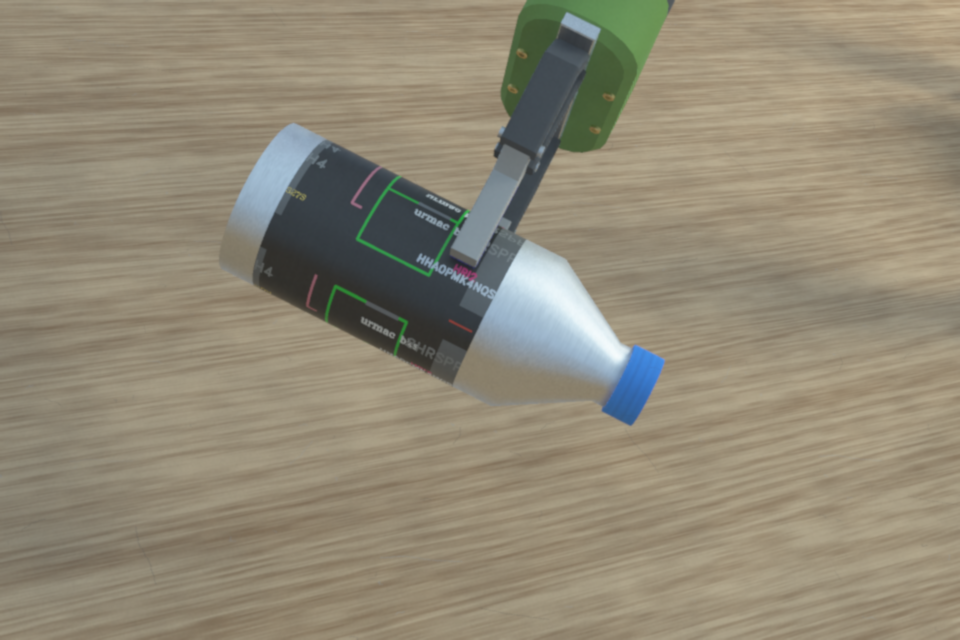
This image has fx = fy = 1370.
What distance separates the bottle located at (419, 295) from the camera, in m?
0.521 meters
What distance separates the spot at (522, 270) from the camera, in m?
0.526 meters
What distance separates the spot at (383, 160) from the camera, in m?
0.906 meters
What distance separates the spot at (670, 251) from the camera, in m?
0.883 meters
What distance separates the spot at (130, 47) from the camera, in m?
0.967 meters
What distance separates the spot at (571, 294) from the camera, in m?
0.532 meters
